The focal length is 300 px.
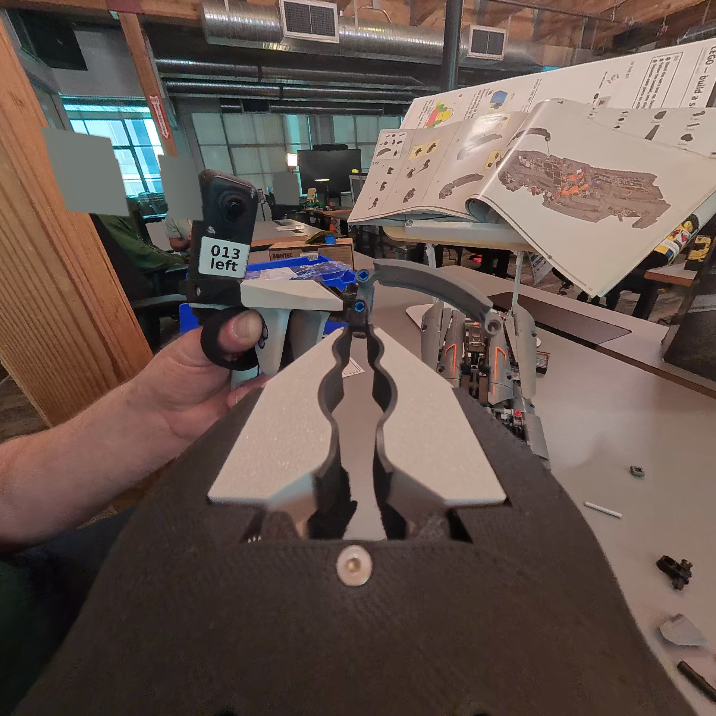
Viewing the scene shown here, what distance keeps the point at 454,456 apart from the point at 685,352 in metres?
0.527

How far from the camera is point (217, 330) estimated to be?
19.2 centimetres

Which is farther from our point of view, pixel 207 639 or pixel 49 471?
pixel 49 471

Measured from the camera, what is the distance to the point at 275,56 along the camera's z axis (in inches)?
172.08

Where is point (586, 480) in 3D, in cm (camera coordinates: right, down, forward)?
(20.4, 11.0, 26.8)

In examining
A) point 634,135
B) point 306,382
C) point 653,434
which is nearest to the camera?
point 306,382

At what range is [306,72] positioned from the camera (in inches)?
184.88

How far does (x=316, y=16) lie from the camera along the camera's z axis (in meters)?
3.483

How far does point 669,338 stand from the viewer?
1.406 feet

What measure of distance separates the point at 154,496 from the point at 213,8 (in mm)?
5235

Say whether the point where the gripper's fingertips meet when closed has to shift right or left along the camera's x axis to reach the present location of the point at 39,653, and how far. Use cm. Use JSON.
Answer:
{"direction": "left", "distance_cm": 24.5}

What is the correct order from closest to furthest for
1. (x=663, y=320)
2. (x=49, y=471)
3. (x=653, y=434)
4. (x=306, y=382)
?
(x=306, y=382)
(x=49, y=471)
(x=653, y=434)
(x=663, y=320)

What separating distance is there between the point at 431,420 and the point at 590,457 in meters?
0.302

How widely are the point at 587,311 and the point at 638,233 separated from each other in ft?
0.913

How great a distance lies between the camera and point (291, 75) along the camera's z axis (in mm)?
4743

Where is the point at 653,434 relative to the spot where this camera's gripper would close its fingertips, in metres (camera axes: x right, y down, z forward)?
(0.305, 0.094, 0.158)

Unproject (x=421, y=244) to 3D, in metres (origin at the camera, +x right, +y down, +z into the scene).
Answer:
(0.712, -1.278, 3.382)

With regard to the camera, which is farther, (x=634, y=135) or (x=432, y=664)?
(x=634, y=135)

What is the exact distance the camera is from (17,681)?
0.691 feet

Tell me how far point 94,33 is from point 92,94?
2.327 feet

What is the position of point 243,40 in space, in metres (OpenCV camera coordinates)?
(-1.347, -3.746, 3.540)

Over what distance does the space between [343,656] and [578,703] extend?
0.097ft

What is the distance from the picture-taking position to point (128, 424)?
247 millimetres

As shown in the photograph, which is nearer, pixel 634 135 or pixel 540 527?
pixel 540 527

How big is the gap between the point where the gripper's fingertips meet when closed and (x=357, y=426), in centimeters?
21.4

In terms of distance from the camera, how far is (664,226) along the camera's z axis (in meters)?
0.336

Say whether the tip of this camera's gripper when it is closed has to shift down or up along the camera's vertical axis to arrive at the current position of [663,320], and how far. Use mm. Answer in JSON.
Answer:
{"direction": "up", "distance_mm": 236}
